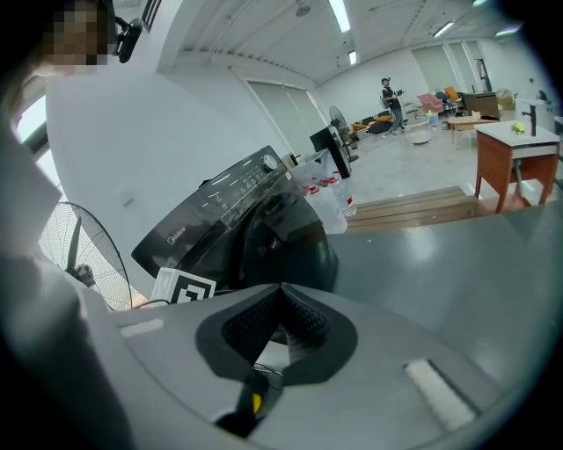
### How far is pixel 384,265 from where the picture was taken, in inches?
about 26.4 inches

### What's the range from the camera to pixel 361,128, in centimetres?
about 404.2 centimetres

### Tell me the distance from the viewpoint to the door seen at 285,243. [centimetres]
about 44.9 centimetres

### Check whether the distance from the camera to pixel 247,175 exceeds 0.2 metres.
yep

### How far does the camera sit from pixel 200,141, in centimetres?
about 100.3 centimetres

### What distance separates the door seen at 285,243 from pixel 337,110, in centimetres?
about 365.6 centimetres

